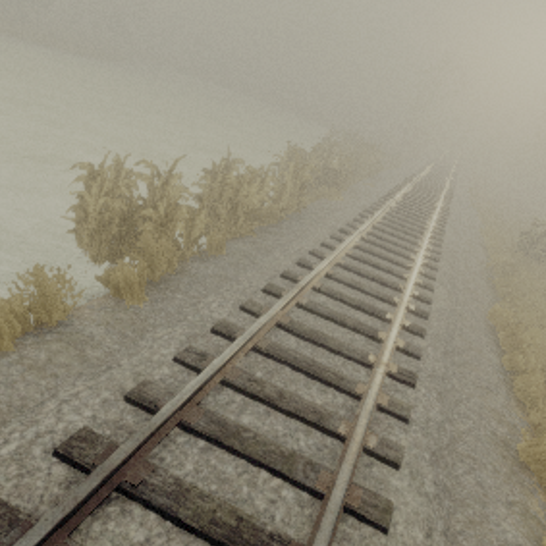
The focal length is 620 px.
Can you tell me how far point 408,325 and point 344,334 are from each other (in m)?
1.58

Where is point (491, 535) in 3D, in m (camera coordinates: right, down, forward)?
(2.01, 2.39, 5.86)

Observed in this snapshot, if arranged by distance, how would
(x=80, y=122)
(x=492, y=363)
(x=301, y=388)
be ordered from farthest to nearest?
1. (x=80, y=122)
2. (x=492, y=363)
3. (x=301, y=388)

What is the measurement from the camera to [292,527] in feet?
15.8

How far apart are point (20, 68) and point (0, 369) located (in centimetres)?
2775

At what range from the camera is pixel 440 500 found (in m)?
5.99

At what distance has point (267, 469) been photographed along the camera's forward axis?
17.5 ft

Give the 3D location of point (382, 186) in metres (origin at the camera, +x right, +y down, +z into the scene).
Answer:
(4.77, -3.82, 26.47)

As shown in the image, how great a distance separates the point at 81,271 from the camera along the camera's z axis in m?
10.2

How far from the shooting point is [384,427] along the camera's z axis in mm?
6747

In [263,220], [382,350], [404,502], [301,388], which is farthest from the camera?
[263,220]

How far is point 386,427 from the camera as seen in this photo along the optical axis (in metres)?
6.76

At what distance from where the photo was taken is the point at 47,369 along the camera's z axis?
5903 millimetres

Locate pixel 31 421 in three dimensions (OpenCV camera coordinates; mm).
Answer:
(-1920, 1166, 5041)

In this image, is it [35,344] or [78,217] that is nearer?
[35,344]

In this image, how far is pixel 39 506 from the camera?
4207 mm

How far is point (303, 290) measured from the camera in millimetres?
9707

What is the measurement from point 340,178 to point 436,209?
3.83 m

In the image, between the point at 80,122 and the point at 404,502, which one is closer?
the point at 404,502

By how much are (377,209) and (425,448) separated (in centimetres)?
1343
